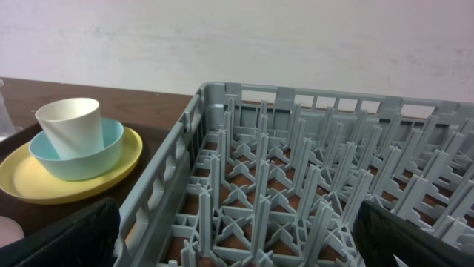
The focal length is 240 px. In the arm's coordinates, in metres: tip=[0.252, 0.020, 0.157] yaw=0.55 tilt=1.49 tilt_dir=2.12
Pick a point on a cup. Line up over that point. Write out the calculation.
Cup: at (69, 127)
Spot straight below the gripper: below the image
Gap right in the image ≈ -0.211 m
Gap up in the image ≈ 0.203 m
Image right, in the arm's axes = (cos(yaw), sin(yaw)) = (cos(0.55), sin(0.55)) = (0.853, 0.523)
Image up, in the arm's axes = (-sin(yaw), cos(yaw)) = (-0.523, 0.853)
Move = gap right * image right + gap up * image up = -0.211 * (0.853, 0.523) + 0.203 * (-0.523, 0.853) = (-0.286, 0.063) m
New position = tip + move = (0.252, 0.020) + (-0.286, 0.063) = (-0.034, 0.083) m
Length of the move = sqrt((-0.286)^2 + 0.063^2) = 0.293 m
Already lined up (within 0.02 m)? 0.293 >= 0.02, so no
